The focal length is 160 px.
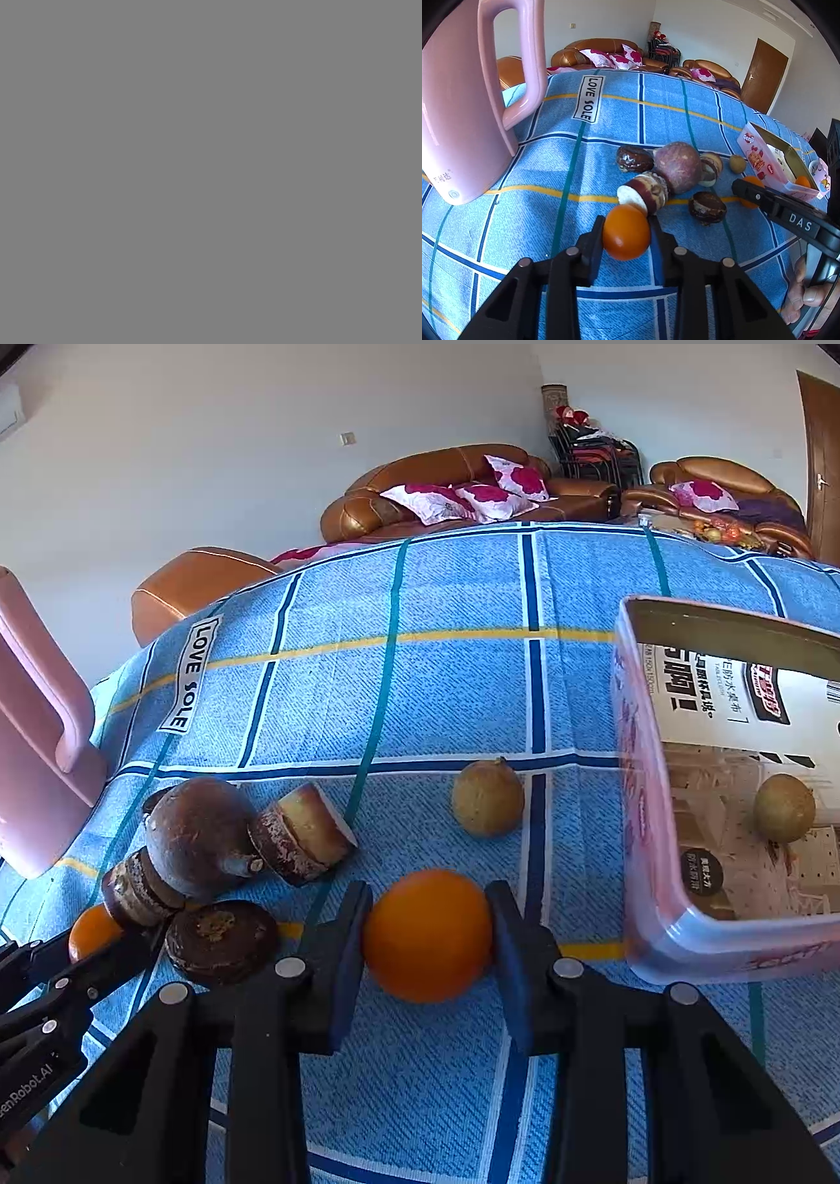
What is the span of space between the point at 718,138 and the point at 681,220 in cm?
18.1

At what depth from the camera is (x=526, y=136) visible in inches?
7.30

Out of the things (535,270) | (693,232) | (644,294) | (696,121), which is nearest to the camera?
(535,270)

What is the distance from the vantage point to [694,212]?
4.86 inches

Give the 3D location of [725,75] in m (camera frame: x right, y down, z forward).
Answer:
(2.101, -2.130, 2.702)

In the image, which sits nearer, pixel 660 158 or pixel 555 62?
pixel 660 158

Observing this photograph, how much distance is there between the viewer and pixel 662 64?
281.3cm

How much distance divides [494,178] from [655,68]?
317.1cm

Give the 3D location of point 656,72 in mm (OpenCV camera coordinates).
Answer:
(483, -1787, 2549)

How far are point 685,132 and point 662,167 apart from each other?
12.2cm

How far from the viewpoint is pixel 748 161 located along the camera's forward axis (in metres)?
0.226

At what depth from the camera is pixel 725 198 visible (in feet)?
0.532

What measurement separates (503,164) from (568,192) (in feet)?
0.307

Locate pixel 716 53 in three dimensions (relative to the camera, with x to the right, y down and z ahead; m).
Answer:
(2.064, -2.833, 2.761)

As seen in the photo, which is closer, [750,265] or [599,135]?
[750,265]

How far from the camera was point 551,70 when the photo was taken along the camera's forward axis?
996mm

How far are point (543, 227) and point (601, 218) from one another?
4.7 cm

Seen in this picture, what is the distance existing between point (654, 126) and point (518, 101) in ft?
0.584

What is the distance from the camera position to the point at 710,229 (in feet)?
0.439

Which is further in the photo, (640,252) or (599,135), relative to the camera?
(599,135)

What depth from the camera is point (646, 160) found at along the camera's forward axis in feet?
0.497

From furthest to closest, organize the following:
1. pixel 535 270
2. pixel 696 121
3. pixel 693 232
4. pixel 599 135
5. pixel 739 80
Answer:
pixel 739 80 → pixel 696 121 → pixel 599 135 → pixel 693 232 → pixel 535 270

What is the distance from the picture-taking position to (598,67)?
1.633m
